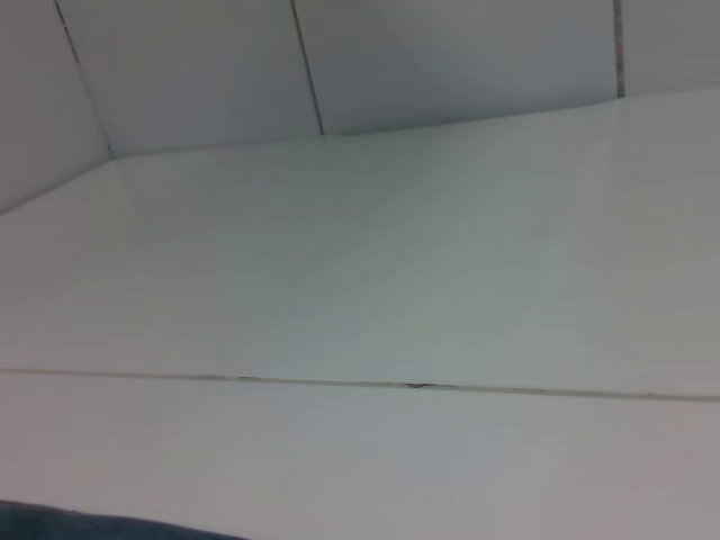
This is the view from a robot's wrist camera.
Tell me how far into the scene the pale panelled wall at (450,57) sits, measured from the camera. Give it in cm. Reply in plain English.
The pale panelled wall at (450,57) lies at roughly 87.8 cm from the camera.
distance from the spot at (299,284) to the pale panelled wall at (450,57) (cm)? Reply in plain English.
From the spot at (299,284) to the pale panelled wall at (450,57) it is 47.2 cm.
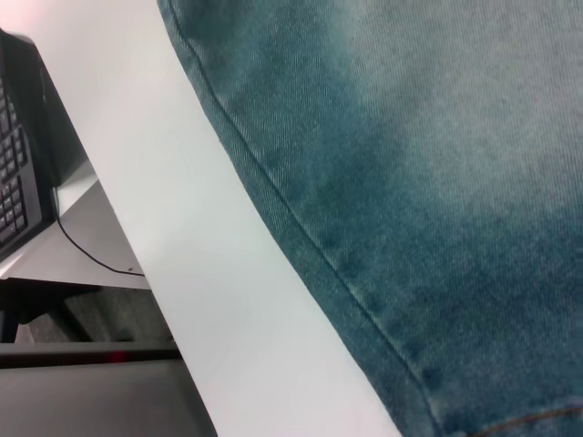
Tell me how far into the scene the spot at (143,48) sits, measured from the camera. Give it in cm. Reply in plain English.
The spot at (143,48) lies at roughly 38.1 cm from the camera.
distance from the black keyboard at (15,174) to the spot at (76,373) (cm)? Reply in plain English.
From the black keyboard at (15,174) to the spot at (76,373) it is 39.7 cm.
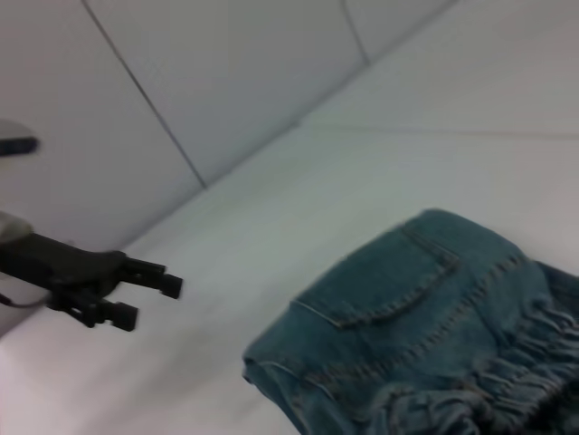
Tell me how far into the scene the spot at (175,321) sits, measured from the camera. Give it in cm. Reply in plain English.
The spot at (175,321) lies at roughly 60.0 cm from the camera.
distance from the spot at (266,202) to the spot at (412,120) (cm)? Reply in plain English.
From the spot at (266,202) to the spot at (412,120) it is 22.7 cm.
